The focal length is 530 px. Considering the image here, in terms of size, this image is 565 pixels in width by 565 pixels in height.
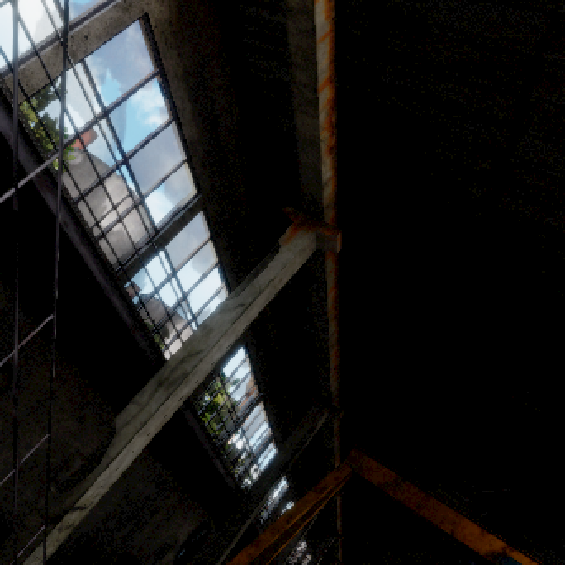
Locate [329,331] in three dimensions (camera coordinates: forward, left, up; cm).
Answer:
(1282, -113, -126)

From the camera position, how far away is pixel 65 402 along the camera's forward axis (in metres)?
10.6

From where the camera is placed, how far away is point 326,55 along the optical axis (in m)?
7.57

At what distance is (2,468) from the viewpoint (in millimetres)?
9831

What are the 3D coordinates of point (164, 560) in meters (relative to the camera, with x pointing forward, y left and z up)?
(18.43, 4.37, -10.33)

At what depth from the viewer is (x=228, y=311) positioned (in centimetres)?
882

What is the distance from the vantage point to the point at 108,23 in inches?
318

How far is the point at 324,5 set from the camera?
7.06m

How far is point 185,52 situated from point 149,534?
14277mm

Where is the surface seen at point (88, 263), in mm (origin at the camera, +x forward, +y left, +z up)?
(6321, 2321, 189)

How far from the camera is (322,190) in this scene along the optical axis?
364 inches

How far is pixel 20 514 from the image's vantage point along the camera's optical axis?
10.8 m

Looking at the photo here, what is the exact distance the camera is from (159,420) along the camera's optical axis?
7976 mm
